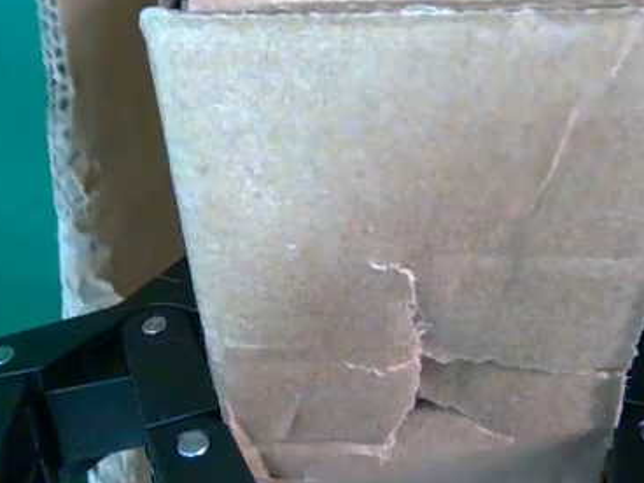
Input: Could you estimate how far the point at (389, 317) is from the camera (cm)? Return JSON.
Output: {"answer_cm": 9.1}
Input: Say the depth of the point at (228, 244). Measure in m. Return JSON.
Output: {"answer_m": 0.086}
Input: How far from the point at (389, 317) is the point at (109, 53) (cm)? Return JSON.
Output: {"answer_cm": 10.7}
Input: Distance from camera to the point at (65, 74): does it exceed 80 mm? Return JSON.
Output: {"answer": true}
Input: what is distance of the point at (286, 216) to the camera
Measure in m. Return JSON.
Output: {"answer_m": 0.084}
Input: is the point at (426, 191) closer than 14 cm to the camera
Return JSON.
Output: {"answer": true}
